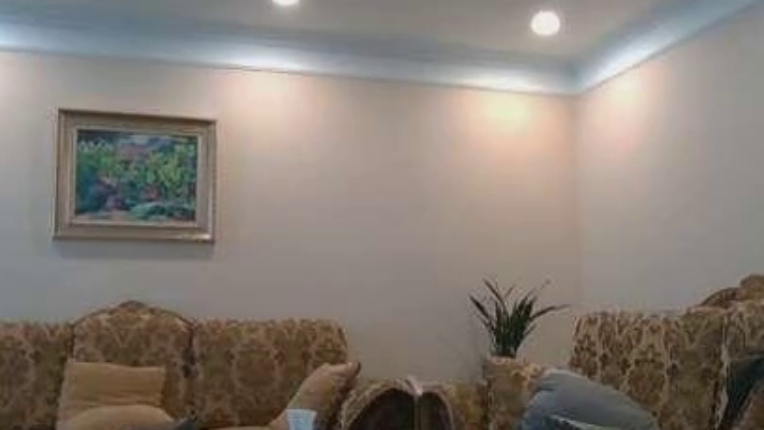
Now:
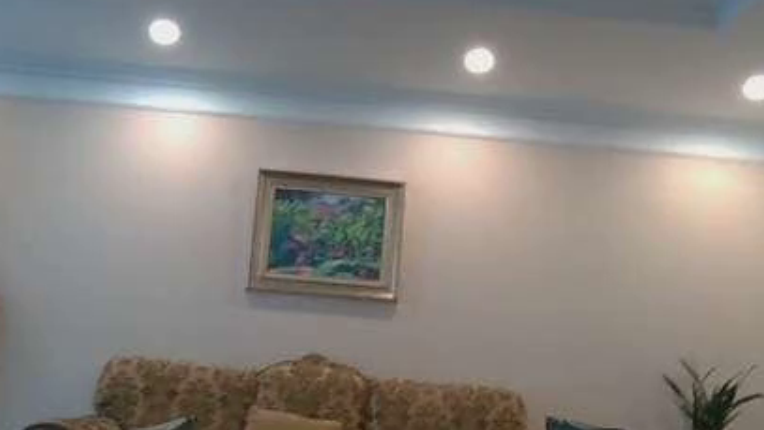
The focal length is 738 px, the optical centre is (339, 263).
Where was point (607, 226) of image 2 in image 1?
[415, 158]
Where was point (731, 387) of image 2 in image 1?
[528, 302]
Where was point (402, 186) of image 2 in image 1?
[213, 124]
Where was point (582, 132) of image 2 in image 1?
[389, 66]
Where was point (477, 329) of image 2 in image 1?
[296, 264]
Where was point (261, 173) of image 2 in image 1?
[61, 113]
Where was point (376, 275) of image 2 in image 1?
[192, 216]
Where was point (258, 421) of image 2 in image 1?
[76, 374]
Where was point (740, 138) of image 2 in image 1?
[531, 71]
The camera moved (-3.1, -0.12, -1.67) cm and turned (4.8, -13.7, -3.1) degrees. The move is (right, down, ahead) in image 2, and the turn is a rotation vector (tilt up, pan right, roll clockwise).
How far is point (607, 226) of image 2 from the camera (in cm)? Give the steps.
In image 1: (415, 158)
Lens distortion: small
Without the rotation = (415, 158) rotated by (-4.8, 13.7, 3.1) degrees = (604, 226)
Parallax in x = 604 - 607 = -3 px, too small to triangulate
Estimated depth ≈ 406.5 cm
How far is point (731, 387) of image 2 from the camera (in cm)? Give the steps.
In image 1: (528, 302)
Lens distortion: small
Without the rotation = (528, 302) rotated by (-4.8, 13.7, 3.1) degrees = (731, 388)
Parallax in y = 388 - 387 = 1 px, too small to triangulate
Estimated depth ≈ 355.3 cm
